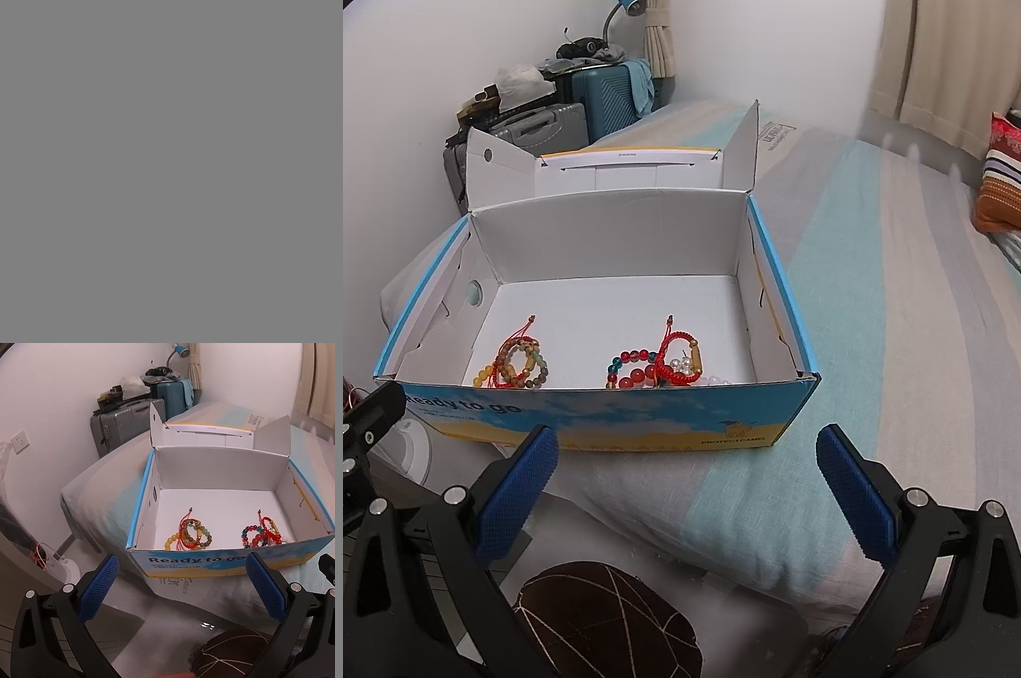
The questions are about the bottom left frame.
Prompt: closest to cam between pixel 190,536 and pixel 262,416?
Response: pixel 190,536

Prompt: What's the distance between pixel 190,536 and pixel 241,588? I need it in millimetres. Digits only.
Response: 137

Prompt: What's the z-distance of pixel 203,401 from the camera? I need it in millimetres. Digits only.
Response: 1154

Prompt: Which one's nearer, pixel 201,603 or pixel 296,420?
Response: pixel 201,603

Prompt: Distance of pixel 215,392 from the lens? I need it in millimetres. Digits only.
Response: 1034

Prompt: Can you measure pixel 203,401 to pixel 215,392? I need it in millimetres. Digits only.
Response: 150

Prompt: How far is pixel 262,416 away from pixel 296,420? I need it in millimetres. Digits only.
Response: 317

